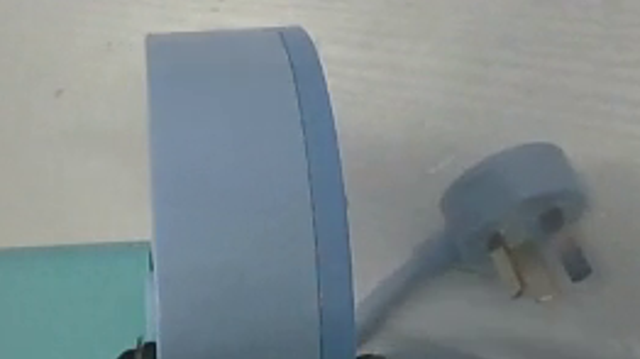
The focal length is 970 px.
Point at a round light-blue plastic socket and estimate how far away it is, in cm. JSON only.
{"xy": [257, 350], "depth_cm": 13.1}
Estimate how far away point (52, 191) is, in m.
0.35
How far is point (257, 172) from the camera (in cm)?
13.5
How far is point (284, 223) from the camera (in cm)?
13.3
